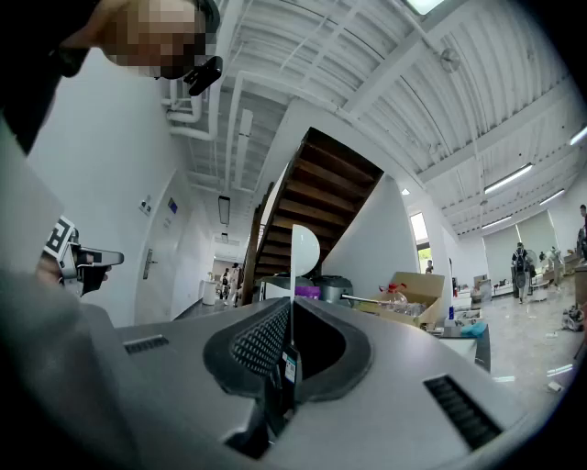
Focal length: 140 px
Question: How far is the dark staircase at column 312, row 197 from where the picture was taken (meters)?
Answer: approximately 1.72 m

Question: How far is pixel column 358, row 245 from where the picture was taken (meters)?
Answer: approximately 1.94 m

Question: How far is pixel column 417, row 266 from where the picture was taken (meters)?
Answer: approximately 1.19 m

Question: How far is pixel column 260, row 190 from where the picture was taken (meters)?
Answer: approximately 2.11 m

Question: How far is pixel column 272, row 262 from where the picture was taken (meters)?
Answer: approximately 2.37 m

Question: How far is pixel column 236, row 201 from where the picture was taken (meters)?
Answer: approximately 2.82 m

